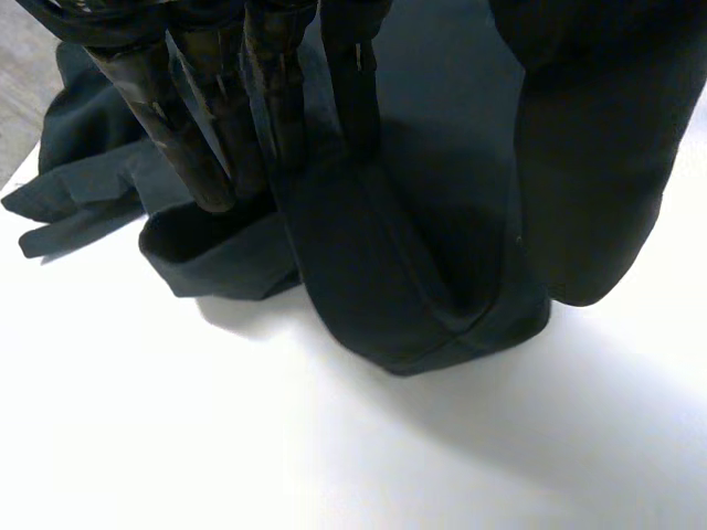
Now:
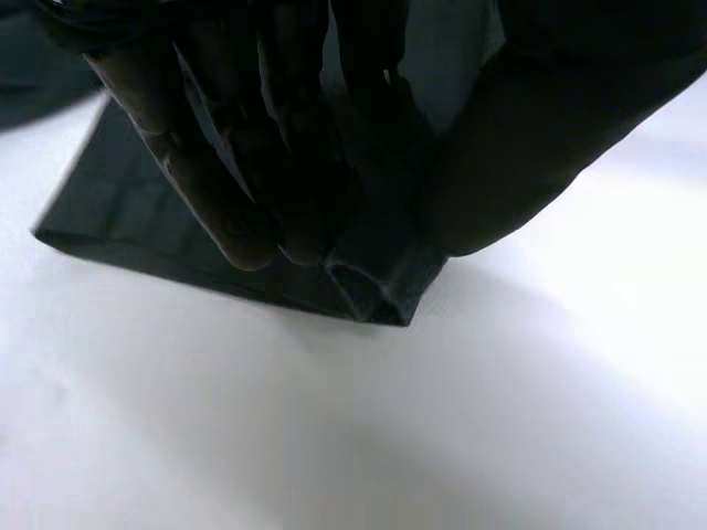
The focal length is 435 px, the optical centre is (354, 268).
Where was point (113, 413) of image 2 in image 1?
out of view
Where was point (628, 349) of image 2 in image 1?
out of view
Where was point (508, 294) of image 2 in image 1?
[610, 458]
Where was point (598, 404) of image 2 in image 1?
out of view
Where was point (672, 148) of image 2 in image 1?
out of view
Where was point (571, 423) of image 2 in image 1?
out of view
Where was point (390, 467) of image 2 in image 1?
out of view
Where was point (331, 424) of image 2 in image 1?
out of view
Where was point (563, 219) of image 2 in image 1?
[678, 345]
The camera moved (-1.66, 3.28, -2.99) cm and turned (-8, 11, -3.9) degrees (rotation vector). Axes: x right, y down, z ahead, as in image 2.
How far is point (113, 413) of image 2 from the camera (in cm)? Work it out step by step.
In image 1: out of view, so can't triangulate
Depth: about 18.7 cm
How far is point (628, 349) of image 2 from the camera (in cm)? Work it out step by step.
In image 1: out of view, so can't triangulate
Depth: about 17.2 cm
